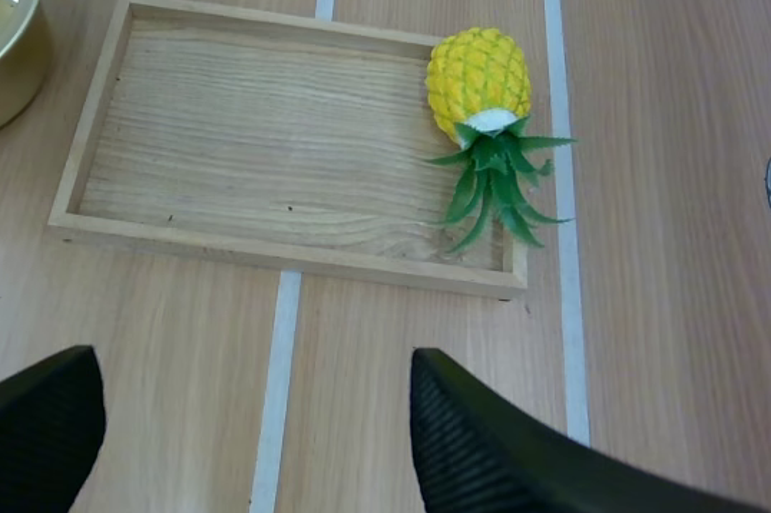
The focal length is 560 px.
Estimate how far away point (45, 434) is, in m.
0.094
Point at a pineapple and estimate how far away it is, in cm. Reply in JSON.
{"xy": [480, 85], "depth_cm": 29.7}
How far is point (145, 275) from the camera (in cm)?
31.4
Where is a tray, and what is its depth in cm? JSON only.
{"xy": [230, 145], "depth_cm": 33.5}
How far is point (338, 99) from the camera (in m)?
0.351
